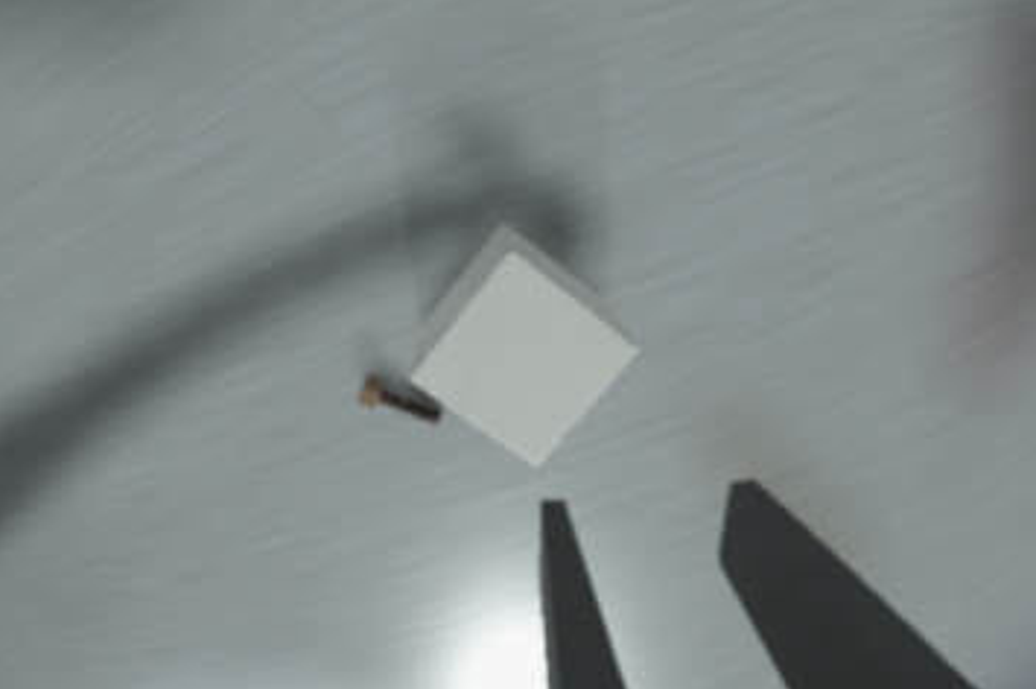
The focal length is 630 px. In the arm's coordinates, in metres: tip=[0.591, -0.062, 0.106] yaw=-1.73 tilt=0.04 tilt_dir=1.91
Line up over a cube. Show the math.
Cube: at (520, 345)
Where the gripper would land: (587, 390)
Gap right in the image ≈ -0.016 m
Gap up in the image ≈ 0.012 m
Image right, in the arm's axes = (cos(yaw), sin(yaw)) = (cos(-1.73), sin(-1.73)) = (-0.159, -0.987)
Image up, in the arm's axes = (-sin(yaw), cos(yaw)) = (0.987, -0.159)
Move = gap right × image right + gap up × image up = -0.016 × (-0.159, -0.987) + 0.012 × (0.987, -0.159) = (0.014, 0.014) m
Goal = tip + move = (0.591, -0.062) + (0.014, 0.014) = (0.605, -0.048) m
Distance to move = √(0.014² + 0.014²) = 0.01980 m
Lined up already (within 0.02 m)? 0.01980 < 0.02, so yes
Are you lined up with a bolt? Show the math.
Bolt: at (395, 401)
Where the gripper would land: (587, 390)
Gap right in the image ≈ -0.052 m
Gap up in the image ≈ -0.015 m
Image right, in the arm's axes = (cos(yaw), sin(yaw)) = (cos(-1.73), sin(-1.73)) = (-0.159, -0.987)
Image up, in the arm's axes = (-sin(yaw), cos(yaw)) = (0.987, -0.159)
Move = gap right × image right + gap up × image up = -0.052 × (-0.159, -0.987) + (-0.015) × (0.987, -0.159) = (-0.007, 0.054) m
Goal = tip + move = (0.591, -0.062) + (-0.007, 0.054) = (0.584, -0.008) m
Distance to move = √((-0.007)² + 0.054²) = 0.054 m
Lined up (within 0.02 m)? 0.054 ≥ 0.02, so no
